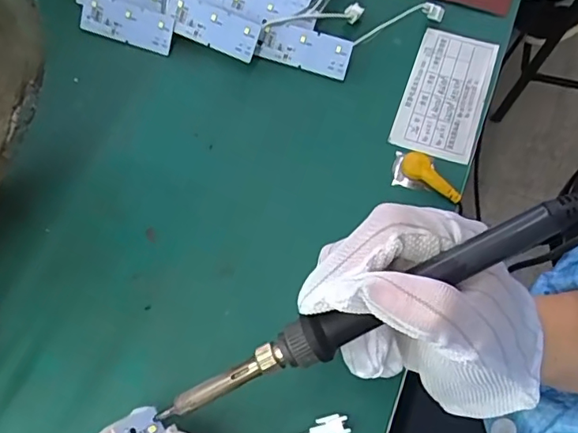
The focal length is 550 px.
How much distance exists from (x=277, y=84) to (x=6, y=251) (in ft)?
0.62

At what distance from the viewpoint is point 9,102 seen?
301mm

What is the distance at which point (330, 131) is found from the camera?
0.34 m

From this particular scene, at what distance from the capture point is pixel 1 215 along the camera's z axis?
1.042 feet

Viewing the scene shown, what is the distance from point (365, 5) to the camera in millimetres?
379

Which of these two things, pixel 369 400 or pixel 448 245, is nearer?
pixel 448 245

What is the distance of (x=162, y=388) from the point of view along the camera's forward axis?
0.911ft

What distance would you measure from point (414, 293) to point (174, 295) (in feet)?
0.48

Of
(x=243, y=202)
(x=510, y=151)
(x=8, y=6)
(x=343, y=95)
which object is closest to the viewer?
(x=8, y=6)

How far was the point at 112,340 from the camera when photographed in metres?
0.29

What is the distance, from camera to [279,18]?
36.2 centimetres

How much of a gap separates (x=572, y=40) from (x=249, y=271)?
1151 mm

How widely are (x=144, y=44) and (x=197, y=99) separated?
59mm

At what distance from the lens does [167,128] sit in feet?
1.14

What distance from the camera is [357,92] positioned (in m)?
0.36

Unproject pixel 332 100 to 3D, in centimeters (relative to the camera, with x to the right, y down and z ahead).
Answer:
(2.8, -7.4, 35.3)

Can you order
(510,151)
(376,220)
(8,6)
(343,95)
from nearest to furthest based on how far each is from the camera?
(376,220) → (8,6) → (343,95) → (510,151)

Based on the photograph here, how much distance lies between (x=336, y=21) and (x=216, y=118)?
10.5cm

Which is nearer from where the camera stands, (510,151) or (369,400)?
(369,400)

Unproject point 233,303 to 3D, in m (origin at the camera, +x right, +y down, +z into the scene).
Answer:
(-0.030, 0.047, 0.292)

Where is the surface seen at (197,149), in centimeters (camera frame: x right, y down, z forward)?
(-5.6, -4.1, 33.9)

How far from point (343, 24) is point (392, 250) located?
0.690 ft

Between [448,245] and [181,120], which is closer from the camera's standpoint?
[448,245]
